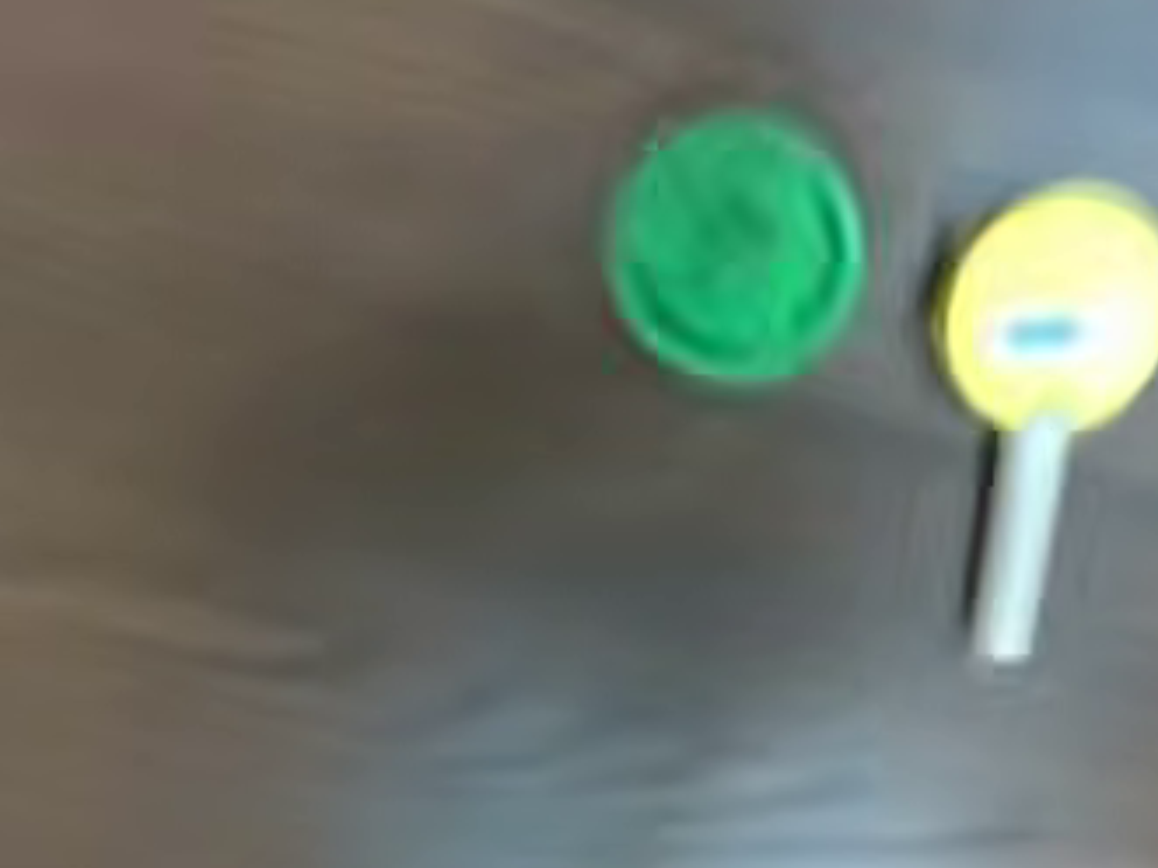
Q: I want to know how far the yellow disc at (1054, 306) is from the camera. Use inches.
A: 9.6 in
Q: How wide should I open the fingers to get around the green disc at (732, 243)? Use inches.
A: 2.2 in
